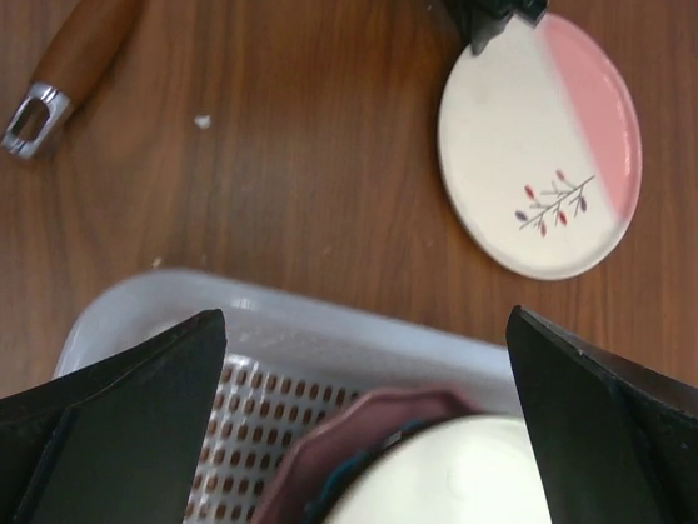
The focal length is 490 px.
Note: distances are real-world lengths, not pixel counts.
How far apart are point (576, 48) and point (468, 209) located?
180 mm

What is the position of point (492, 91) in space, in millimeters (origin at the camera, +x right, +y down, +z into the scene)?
(108, -129, 366)

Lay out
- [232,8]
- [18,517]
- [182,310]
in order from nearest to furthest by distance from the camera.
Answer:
[18,517] → [182,310] → [232,8]

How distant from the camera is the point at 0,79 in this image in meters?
0.26

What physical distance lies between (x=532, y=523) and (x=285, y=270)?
21.3cm

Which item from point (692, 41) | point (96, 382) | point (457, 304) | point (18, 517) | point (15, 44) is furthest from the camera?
point (692, 41)

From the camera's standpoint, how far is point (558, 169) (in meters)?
0.39

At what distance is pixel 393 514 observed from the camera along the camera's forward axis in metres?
0.25

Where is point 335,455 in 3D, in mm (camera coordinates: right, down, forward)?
(-7, 106, 270)

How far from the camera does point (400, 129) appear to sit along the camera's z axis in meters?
0.34

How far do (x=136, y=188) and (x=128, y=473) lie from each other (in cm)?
22.0

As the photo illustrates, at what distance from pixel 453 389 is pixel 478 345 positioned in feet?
0.19

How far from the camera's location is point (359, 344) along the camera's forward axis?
0.725ft

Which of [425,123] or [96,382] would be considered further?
[425,123]

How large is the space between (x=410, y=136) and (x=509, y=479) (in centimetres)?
23.2

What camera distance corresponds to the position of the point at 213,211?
0.30m

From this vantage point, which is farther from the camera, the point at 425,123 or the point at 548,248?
the point at 548,248

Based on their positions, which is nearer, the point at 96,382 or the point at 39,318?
the point at 96,382

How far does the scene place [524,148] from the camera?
0.38m

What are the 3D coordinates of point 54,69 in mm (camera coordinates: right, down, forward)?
(-146, -96, 247)

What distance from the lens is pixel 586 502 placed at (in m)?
0.09

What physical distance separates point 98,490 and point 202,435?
0.05m

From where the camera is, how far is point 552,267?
0.39 metres
